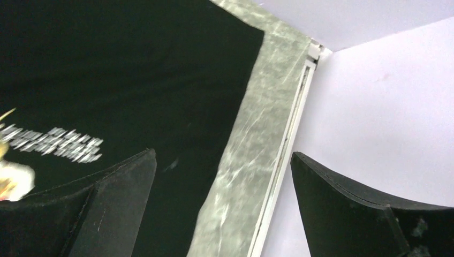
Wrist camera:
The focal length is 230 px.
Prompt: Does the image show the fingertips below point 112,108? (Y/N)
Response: Y

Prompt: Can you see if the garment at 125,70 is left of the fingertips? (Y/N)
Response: Y

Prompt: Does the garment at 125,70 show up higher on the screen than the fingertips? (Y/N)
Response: Y

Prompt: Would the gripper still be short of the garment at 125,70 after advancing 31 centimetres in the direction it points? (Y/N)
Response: N

